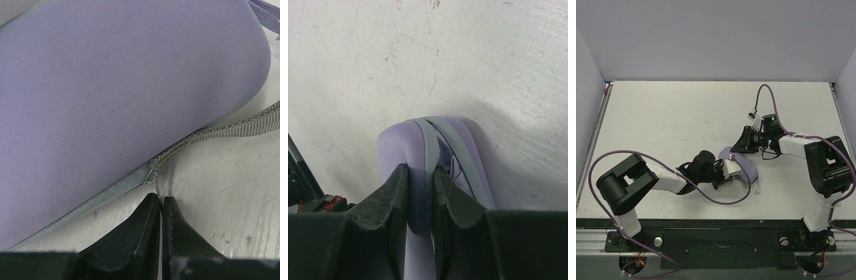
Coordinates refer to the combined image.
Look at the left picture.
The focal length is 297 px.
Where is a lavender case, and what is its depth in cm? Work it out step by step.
Position in the image: (89, 102)
Edges: (8, 22), (108, 185)
Size in pixels = √((108 − 8)² + (185 − 22)²) = 191 px
True size ≈ 7.1 cm
Distance from the camera = focal length × true size / size in pixels = 297 × 7.1 / 191 = 11.0 cm
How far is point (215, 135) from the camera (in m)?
0.157
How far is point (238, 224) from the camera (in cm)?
15.4
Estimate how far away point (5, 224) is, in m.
0.125
